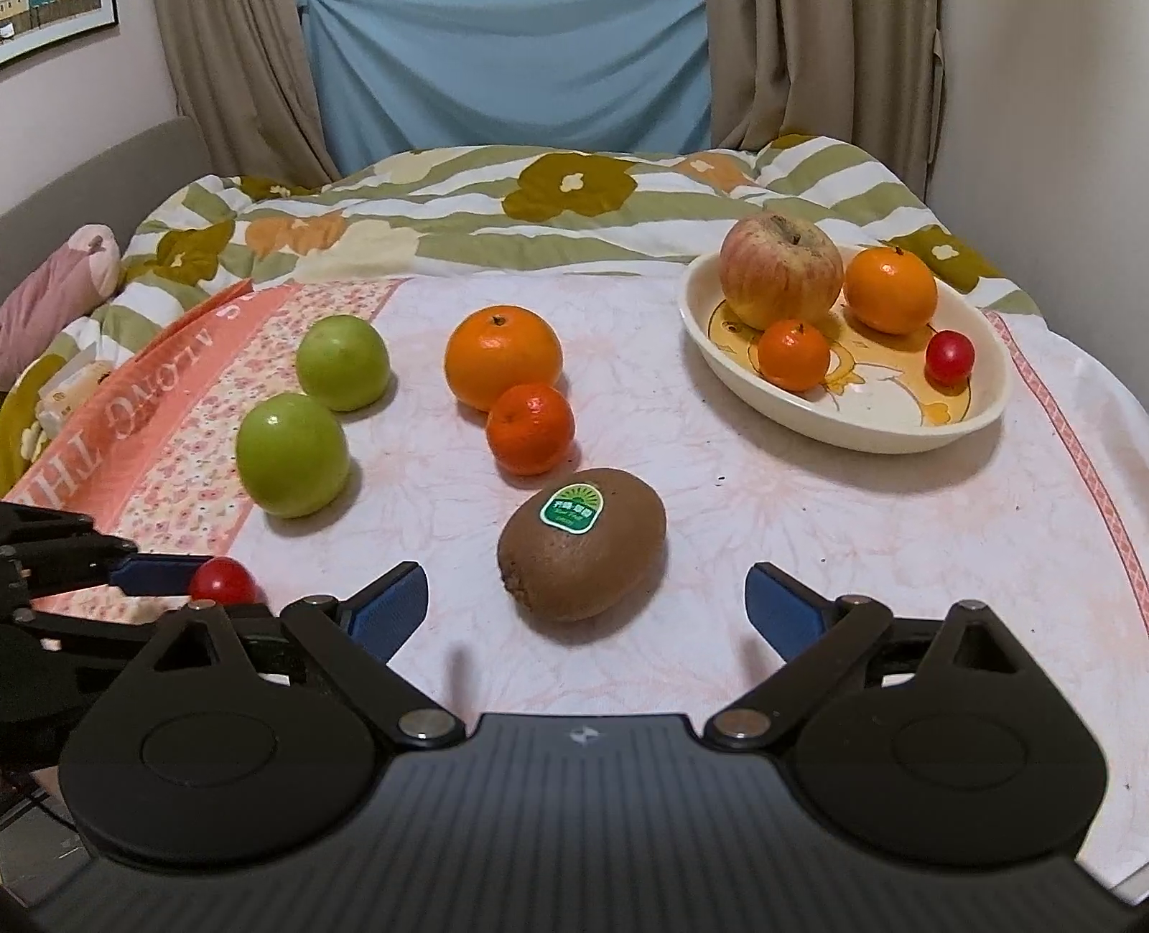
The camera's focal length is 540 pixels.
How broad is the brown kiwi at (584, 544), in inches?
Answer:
2.4 in
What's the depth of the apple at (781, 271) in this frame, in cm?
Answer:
25.1 cm
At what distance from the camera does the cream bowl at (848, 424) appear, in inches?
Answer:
7.9 in
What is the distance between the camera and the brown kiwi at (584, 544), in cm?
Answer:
16.6 cm
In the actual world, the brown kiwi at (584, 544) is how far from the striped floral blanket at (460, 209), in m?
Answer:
0.938 m
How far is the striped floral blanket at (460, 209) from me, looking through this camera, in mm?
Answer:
936 mm
